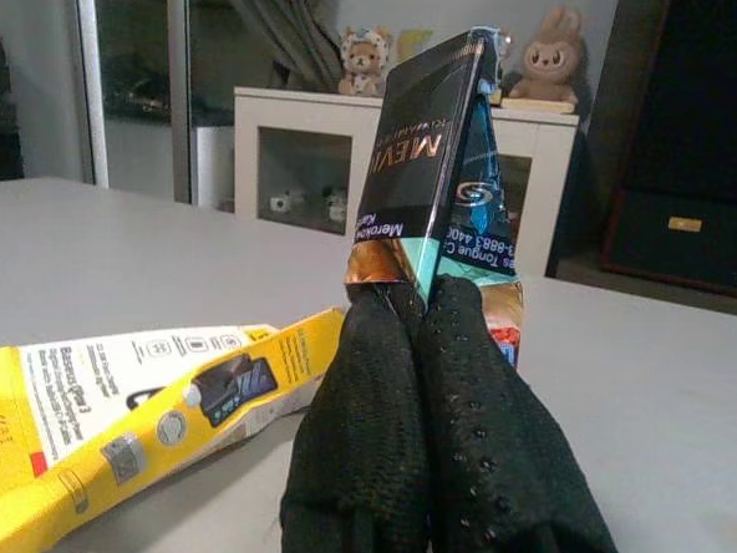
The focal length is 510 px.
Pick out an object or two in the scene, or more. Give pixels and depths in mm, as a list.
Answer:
- packet (430, 161): 113 mm

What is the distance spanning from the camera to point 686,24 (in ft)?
2.829

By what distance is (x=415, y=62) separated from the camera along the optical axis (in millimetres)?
134

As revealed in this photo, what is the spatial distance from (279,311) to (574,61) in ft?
3.470

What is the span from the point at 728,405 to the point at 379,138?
37.0 centimetres

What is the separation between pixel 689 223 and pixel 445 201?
101.0 centimetres

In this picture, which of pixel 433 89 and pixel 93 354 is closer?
pixel 433 89

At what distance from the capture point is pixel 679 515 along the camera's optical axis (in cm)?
25.6

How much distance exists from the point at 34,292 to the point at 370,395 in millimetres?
470

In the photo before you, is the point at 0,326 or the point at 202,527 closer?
the point at 202,527

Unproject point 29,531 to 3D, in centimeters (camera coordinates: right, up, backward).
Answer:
(-12.0, -9.0, -17.8)

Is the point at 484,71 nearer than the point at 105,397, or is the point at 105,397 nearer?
the point at 484,71

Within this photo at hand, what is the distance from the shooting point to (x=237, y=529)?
0.226 m

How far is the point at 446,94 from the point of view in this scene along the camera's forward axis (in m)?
0.116

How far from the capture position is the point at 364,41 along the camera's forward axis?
129.3cm

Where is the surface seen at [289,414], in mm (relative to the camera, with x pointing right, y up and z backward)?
(-48, -84, -311)

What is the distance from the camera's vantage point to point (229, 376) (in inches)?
10.02

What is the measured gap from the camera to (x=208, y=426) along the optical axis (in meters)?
0.241
